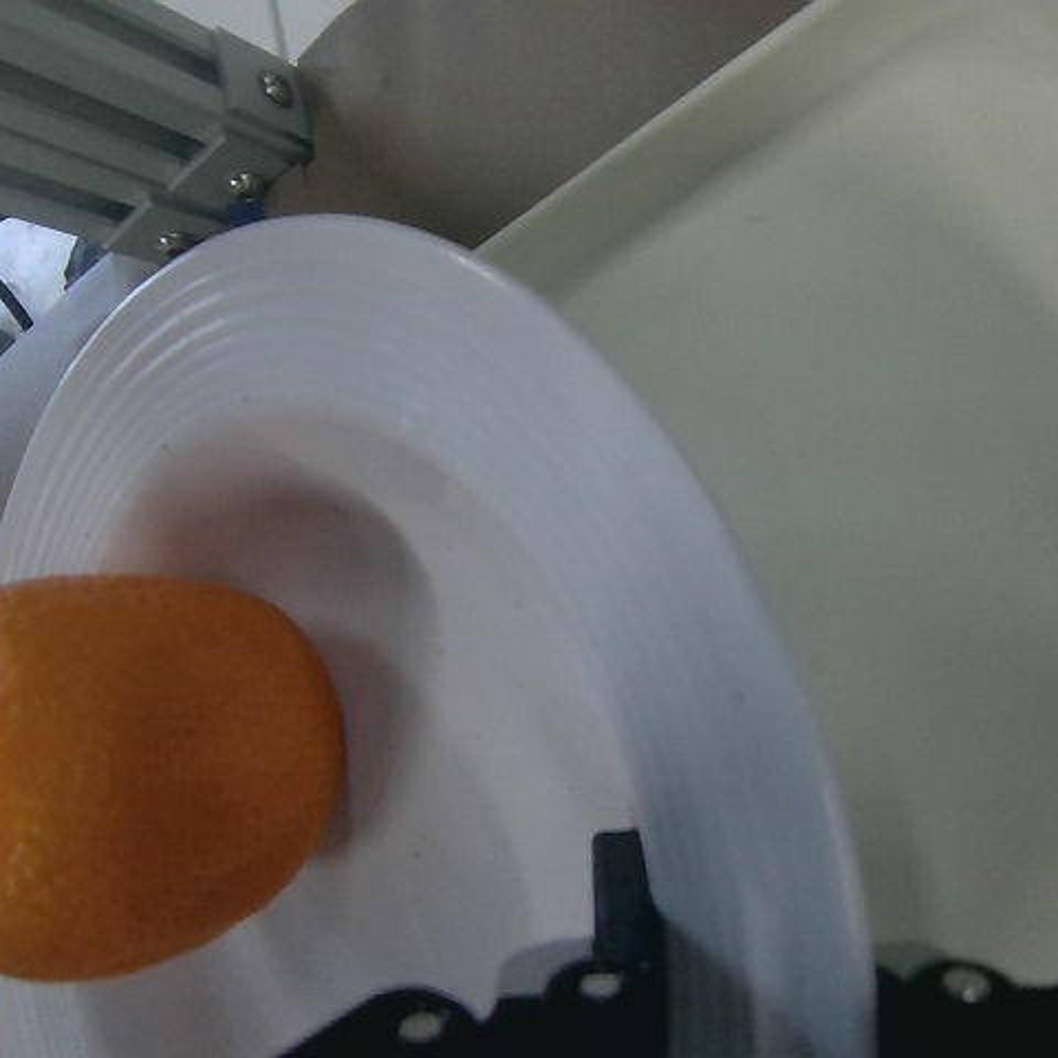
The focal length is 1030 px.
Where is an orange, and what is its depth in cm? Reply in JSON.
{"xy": [109, 774], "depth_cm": 15.9}
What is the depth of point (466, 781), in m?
0.185
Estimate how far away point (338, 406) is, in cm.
15.2
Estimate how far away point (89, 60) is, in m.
0.209
